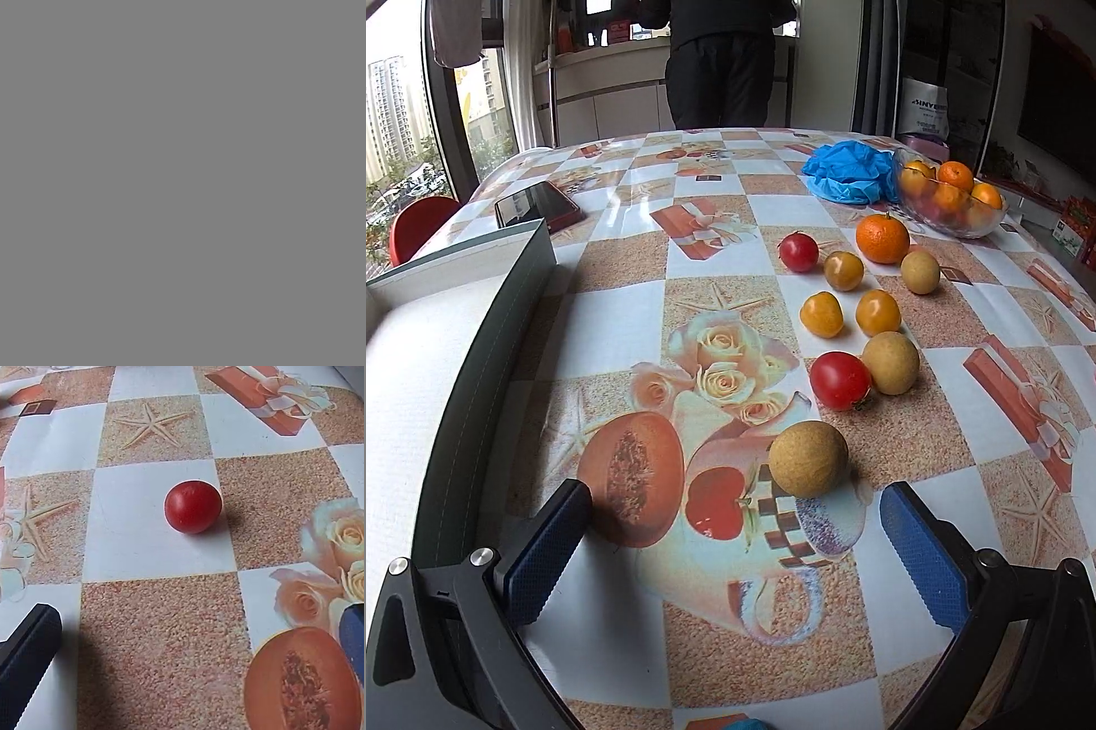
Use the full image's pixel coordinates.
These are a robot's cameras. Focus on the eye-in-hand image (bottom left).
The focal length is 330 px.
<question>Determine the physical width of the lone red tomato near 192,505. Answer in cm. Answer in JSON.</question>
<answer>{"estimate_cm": 2.2}</answer>
